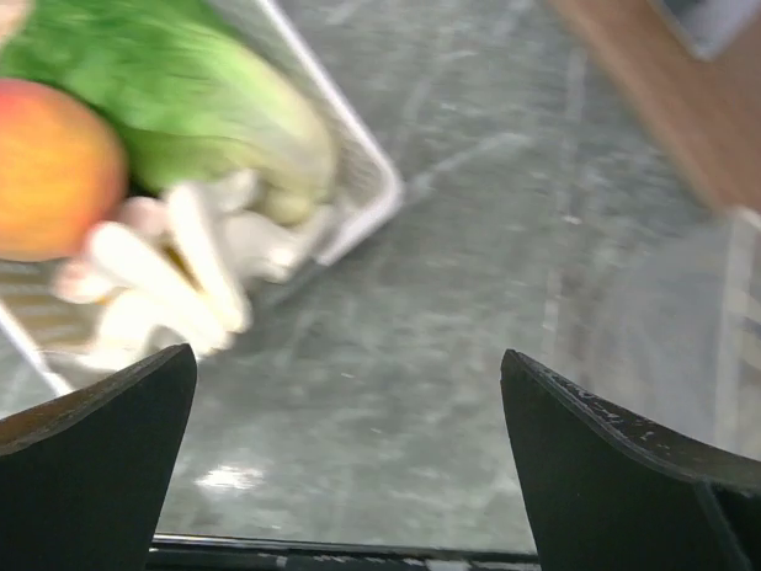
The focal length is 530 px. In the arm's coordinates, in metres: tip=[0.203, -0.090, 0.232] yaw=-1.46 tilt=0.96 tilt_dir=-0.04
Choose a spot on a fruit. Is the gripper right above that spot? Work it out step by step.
Fruit: pixel (27, 153)
Spot straight below the gripper: (289, 341)
Offset right in the picture ≈ -0.118 m
Offset up in the picture ≈ 0.079 m
Picture right, in the arm's axes = (cos(yaw), sin(yaw)) = (cos(-1.46), sin(-1.46)) = (0.111, -0.994)
Picture up, in the arm's axes = (-sin(yaw), cos(yaw)) = (0.994, 0.111)
Move = offset right × picture right + offset up × picture up = -0.118 × (0.111, -0.994) + 0.079 × (0.994, 0.111) = (0.065, 0.126) m
Goal = tip + move = (0.203, -0.090) + (0.065, 0.126) = (0.268, 0.036) m
Distance to move = √(0.065² + 0.126²) = 0.142 m
Lined up (within 0.02 m)? 0.142 ≥ 0.02, so no
